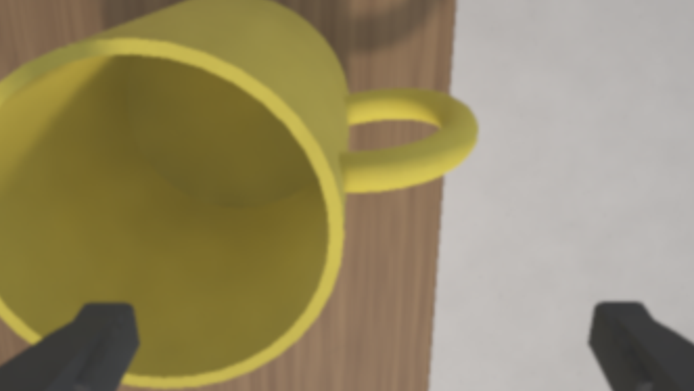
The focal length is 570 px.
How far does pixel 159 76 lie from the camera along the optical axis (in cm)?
20.0

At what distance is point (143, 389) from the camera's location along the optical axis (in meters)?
0.265

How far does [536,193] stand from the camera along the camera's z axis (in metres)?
0.932

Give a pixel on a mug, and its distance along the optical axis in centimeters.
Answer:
[182,182], 21.8 centimeters

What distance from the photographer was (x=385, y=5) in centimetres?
19.2

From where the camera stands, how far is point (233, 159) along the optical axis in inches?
8.40
